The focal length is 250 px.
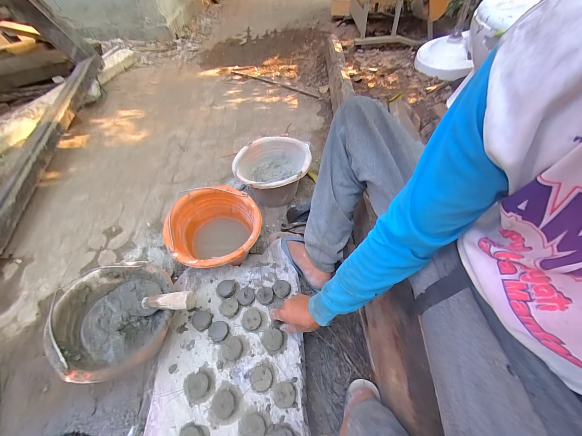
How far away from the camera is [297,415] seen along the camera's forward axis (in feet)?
1.63

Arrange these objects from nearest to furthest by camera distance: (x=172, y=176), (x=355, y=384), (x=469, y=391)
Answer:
(x=469, y=391) < (x=355, y=384) < (x=172, y=176)

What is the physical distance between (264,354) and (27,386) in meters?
0.57

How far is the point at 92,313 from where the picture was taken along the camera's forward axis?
0.60 m

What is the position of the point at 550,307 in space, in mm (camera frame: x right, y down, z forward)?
(243, 83, 233)

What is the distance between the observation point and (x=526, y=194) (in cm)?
23.8

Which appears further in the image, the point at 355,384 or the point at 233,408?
the point at 355,384

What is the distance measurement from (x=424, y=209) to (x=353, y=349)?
0.46 meters

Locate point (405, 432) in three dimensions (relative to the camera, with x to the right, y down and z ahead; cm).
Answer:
(19.5, 36.5, 42.3)

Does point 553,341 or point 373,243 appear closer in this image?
point 553,341

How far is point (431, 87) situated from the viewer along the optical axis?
1322 millimetres

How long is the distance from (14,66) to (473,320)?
246.3 cm

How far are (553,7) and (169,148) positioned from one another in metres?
1.23

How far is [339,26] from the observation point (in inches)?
74.43

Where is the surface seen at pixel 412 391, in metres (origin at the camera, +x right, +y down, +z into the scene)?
(0.226, 0.324, 0.465)

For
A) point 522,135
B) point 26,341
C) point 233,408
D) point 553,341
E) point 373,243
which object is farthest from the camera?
point 26,341

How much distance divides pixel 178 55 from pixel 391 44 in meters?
1.52

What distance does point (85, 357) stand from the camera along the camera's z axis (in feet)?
1.72

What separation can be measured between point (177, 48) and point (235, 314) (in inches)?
85.40

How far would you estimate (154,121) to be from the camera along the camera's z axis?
4.344 feet

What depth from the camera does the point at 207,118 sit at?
1300mm

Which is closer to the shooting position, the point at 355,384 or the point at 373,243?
the point at 373,243

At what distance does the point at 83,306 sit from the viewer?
1.926ft
